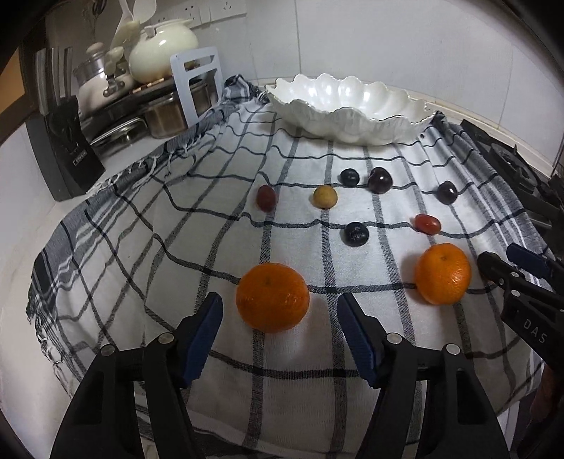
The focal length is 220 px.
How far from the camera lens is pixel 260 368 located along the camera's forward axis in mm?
120

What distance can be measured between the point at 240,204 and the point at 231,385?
16.6 cm

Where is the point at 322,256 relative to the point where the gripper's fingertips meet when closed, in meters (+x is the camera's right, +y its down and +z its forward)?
(0.035, -0.021, 0.040)

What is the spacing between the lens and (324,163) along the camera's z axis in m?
0.249

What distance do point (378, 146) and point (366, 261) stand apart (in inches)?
8.03

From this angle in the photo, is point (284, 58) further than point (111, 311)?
Yes

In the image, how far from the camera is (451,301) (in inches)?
4.43

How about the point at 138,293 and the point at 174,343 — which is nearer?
the point at 174,343

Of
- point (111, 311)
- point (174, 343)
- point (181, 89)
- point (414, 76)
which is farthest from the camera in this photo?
point (414, 76)

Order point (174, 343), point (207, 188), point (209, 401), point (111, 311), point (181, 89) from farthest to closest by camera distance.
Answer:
point (181, 89), point (207, 188), point (111, 311), point (209, 401), point (174, 343)

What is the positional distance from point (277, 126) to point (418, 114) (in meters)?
0.254

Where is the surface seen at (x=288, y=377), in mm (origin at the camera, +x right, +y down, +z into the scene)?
(6, 86, 115)

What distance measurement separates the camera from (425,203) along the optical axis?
19.5cm

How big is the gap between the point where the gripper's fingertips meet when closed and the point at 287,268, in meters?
0.018

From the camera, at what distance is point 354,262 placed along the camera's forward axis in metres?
0.164

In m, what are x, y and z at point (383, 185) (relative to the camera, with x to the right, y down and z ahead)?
(0.109, -0.056, 0.203)

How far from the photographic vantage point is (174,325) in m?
0.140

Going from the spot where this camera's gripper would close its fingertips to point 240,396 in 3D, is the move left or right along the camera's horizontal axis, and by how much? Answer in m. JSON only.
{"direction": "left", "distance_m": 0.024}

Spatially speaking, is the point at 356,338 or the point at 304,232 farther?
the point at 304,232

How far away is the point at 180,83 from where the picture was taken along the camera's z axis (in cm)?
26.7

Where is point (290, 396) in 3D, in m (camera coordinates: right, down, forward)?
(0.007, 0.096, 0.107)

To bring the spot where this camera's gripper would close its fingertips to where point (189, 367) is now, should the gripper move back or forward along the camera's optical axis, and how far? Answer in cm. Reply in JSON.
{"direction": "back", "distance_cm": 7.2}

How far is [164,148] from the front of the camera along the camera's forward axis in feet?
0.994

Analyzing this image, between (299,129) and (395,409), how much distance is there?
0.356 meters

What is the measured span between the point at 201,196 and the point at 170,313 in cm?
13.7

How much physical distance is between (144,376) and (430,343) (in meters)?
0.168

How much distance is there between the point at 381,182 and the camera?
202mm
